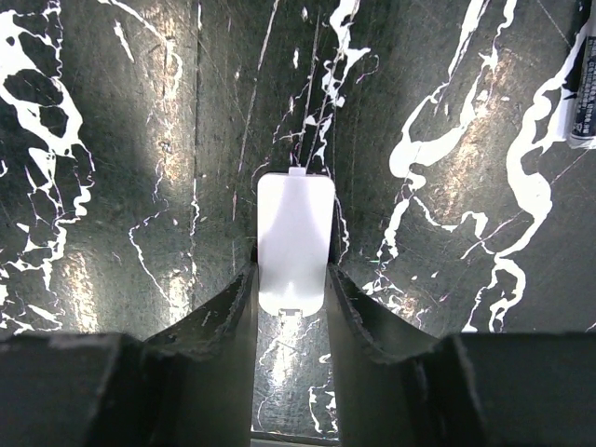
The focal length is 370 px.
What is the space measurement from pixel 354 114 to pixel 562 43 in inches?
2.51

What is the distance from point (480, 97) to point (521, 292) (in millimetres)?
89

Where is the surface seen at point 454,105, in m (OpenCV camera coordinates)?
(0.049, -0.039, 0.116)

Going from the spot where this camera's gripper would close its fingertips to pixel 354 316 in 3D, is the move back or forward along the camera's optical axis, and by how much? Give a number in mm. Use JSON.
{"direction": "back", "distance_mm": 59}

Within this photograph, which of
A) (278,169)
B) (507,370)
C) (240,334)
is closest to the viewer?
(507,370)

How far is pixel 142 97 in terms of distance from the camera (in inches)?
4.61

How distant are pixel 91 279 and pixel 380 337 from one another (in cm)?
13.5

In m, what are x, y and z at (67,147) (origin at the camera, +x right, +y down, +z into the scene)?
(-0.082, -0.028, 0.126)

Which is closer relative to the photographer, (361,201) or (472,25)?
(472,25)

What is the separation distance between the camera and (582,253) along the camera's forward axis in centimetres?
14.5

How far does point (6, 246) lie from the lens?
0.487 ft

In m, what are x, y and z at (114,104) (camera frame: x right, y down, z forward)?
(-0.061, -0.040, 0.118)

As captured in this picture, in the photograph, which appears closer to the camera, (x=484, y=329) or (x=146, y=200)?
(x=146, y=200)

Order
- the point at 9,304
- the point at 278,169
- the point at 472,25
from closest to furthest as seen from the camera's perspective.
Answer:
the point at 472,25
the point at 278,169
the point at 9,304

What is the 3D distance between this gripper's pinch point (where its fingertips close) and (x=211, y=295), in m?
0.04

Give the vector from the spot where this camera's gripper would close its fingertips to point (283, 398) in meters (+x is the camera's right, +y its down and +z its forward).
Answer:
(-0.008, 0.073, 0.048)

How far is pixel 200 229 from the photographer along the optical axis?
14.2 centimetres

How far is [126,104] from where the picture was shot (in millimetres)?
118

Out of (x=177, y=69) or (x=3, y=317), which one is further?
(x=3, y=317)

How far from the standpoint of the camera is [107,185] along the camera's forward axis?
134mm

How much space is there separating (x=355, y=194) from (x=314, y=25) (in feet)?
0.19

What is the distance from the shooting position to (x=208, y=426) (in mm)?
61

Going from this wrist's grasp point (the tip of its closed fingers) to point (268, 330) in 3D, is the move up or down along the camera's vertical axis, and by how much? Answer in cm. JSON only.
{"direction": "down", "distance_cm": 2.9}

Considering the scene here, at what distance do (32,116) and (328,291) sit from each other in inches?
4.63

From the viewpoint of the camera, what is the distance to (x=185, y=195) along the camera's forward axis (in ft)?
0.44

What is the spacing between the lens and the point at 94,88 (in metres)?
0.12
